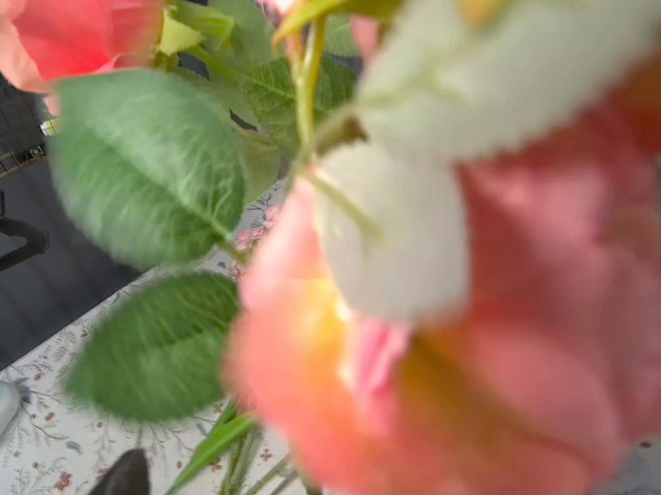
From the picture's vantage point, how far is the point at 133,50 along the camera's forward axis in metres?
0.118

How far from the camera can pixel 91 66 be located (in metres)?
0.113

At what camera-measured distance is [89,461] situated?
420 millimetres

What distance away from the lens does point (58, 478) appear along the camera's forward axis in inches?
16.03

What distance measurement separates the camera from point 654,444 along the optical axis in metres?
0.397

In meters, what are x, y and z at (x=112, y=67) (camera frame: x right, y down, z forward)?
(-0.069, -0.053, 0.115)

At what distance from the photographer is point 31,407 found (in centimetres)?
48.0

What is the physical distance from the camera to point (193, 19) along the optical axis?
0.133m

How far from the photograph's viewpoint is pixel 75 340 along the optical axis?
56.1cm

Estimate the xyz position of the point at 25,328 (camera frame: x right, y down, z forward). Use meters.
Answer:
(-0.511, 0.127, 0.594)

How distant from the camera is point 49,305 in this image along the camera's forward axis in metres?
0.614
